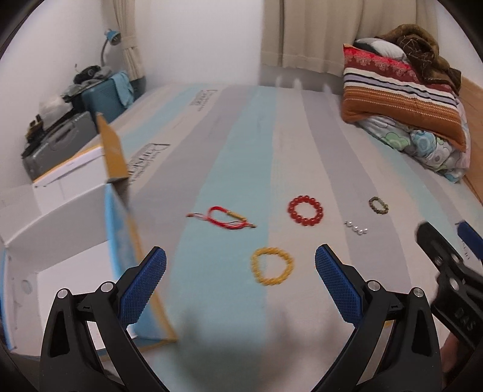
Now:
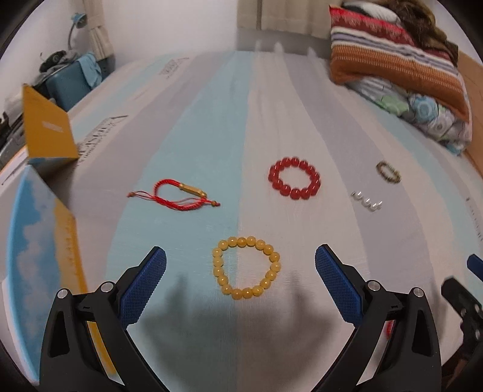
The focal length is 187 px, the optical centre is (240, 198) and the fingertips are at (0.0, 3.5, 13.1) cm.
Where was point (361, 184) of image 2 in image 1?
[354, 215]
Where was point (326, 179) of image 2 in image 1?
[327, 212]
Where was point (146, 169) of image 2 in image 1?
[199, 196]
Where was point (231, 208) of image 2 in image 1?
[263, 229]
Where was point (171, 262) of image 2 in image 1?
[222, 264]
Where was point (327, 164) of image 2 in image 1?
[329, 200]
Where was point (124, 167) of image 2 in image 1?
[179, 193]
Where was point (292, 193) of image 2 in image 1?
[303, 221]
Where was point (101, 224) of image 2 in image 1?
[165, 235]
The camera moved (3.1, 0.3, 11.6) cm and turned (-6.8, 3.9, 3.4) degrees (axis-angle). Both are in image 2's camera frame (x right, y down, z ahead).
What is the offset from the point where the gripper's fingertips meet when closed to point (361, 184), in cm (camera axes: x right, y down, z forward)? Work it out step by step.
Same point in image 1: (354, 215)
Lens distortion: too large to triangulate
Depth ≈ 24.8 cm
Right of the camera ≈ 19.0 cm
Down from the camera ≈ -2.3 cm
From the fingertips = (right, down, depth) - fingertips = (19.0, -2.3, 24.8) - (0.0, 3.5, 13.1) = (19.0, -5.8, 11.7) cm
Between the fingers? no
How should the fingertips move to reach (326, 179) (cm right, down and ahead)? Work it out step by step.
Same point in image 1: (327, 212)
Lens distortion: too large to triangulate
Depth ≈ 25.1 cm
Right of the camera ≈ 12.6 cm
Down from the camera ≈ -2.8 cm
From the fingertips = (right, down, depth) - fingertips = (12.6, -2.8, 25.1) - (0.0, 3.5, 13.1) = (12.6, -6.3, 12.0) cm
Between the fingers? no
